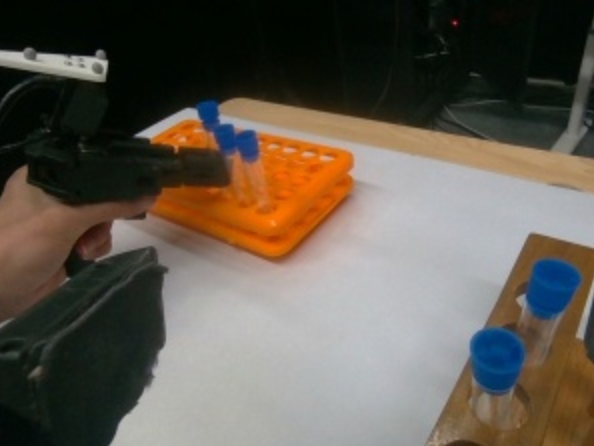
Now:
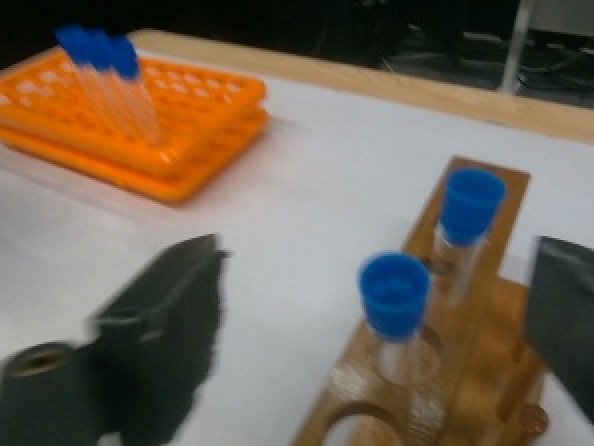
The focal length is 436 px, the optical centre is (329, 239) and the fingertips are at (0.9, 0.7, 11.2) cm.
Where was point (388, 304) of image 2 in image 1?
[493, 367]
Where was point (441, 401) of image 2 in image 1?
out of view
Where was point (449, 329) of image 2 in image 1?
[534, 384]
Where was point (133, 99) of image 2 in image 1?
[251, 174]
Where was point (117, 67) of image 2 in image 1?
[241, 150]
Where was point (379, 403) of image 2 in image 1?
[477, 441]
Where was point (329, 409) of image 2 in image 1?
[438, 445]
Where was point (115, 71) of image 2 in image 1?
[239, 153]
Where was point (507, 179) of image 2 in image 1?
[580, 263]
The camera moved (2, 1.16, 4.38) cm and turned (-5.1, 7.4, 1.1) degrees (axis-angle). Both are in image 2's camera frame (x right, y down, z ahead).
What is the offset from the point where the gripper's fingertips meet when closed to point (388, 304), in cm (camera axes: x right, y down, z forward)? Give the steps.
Match in image 1: (493, 367)
Lens distortion: small
With the camera's turn undone = (493, 367) rotated by (5.1, -7.4, -1.1) degrees = (431, 319)
Shift in x = 431 - 388 = 43 px
Pixels from centre = 431 - 329 = 102 px
Depth = (focal length * move right - pixels from centre * move ahead) / shift = (436 * 2 - 102 * 4.38) / 43 = (872 - 446.76) / 43 = 425.24 / 43 = 9.9 cm
Right of the camera = (x - centre x) * depth / focal length = (388 - 329) * 9.9 / 436 = 1.3 cm
Down from the camera = (y - centre y) * depth / focal length = (304 - 239) * 9.9 / 436 = 1.5 cm
From the fingertips = (right, down, depth) - fingertips = (1.3, 1.5, 9.9) - (0.9, 0.7, 11.2) = (0.4, 0.8, -1.3) cm
Between the fingers? yes
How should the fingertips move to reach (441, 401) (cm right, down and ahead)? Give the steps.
Match in image 1: out of view, so can't triangulate
Depth by eye ≈ 12.0 cm
Right of the camera = (x - centre x) * depth / focal length = (441 - 329) * 12.0 / 436 = 3.1 cm
Down from the camera = (y - centre y) * depth / focal length = (401 - 239) * 12.0 / 436 = 4.5 cm
From the fingertips = (right, down, depth) - fingertips = (3.1, 4.5, 12.0) - (0.9, 0.7, 11.2) = (2.2, 3.8, 0.8) cm
Between the fingers? no
